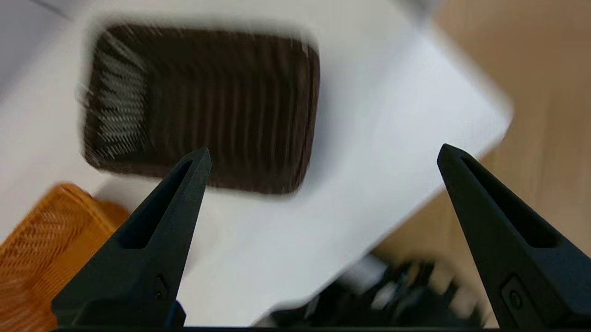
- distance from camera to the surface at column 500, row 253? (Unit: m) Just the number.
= 0.084
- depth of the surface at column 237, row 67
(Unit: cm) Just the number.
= 44.2
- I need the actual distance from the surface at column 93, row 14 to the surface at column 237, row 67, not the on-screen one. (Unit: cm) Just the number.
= 29.0
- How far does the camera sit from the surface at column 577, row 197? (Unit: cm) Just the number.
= 44.3
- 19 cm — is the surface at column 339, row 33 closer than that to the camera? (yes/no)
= No.
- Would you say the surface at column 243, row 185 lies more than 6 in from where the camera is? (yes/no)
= Yes.
